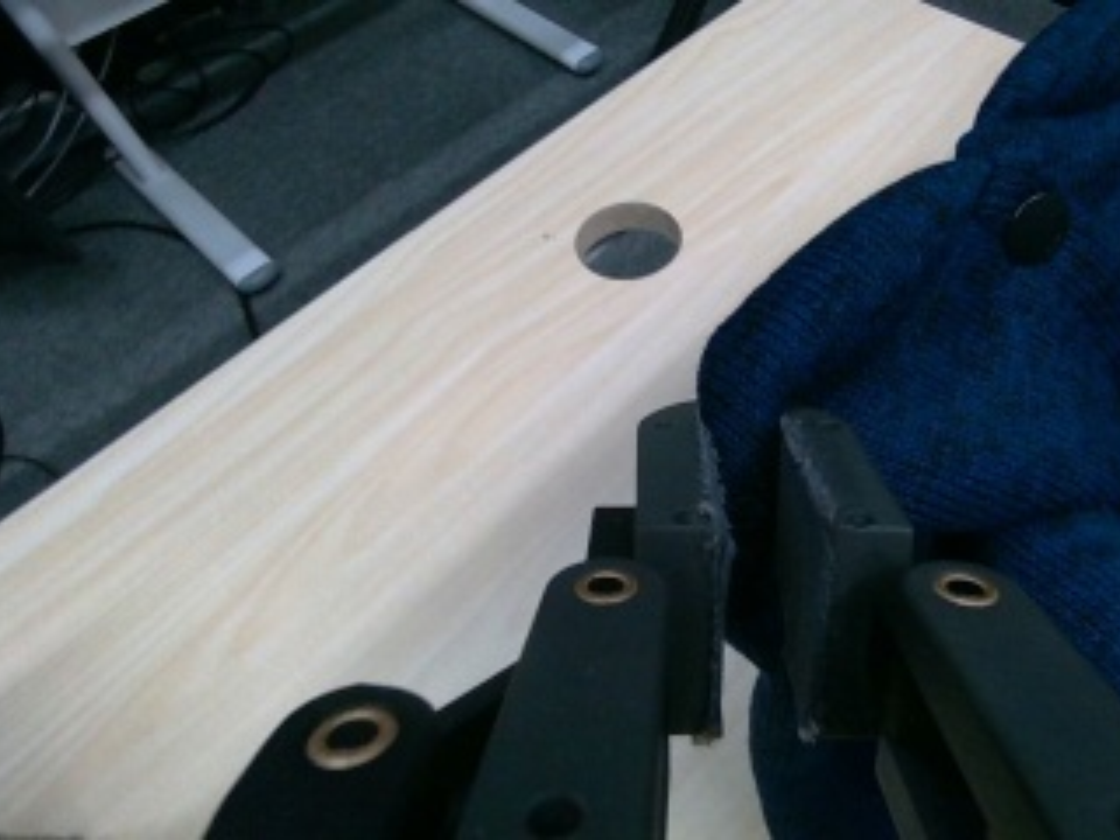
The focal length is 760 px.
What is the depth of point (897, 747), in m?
0.073
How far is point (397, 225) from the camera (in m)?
1.346
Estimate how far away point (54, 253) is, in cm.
112.9
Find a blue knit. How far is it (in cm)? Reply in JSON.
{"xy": [1086, 397], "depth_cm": 12.8}
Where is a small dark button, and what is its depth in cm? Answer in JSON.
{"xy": [1034, 232], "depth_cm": 13.0}
